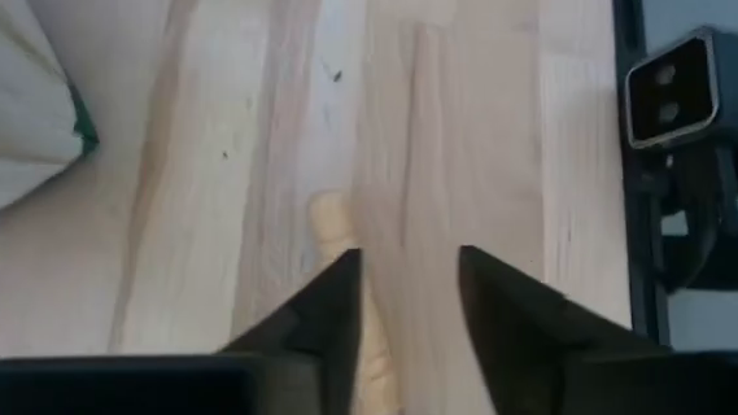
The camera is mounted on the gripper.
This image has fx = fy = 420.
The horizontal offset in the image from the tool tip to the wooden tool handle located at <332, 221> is 1 in left.
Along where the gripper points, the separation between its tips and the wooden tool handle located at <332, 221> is 3 in.
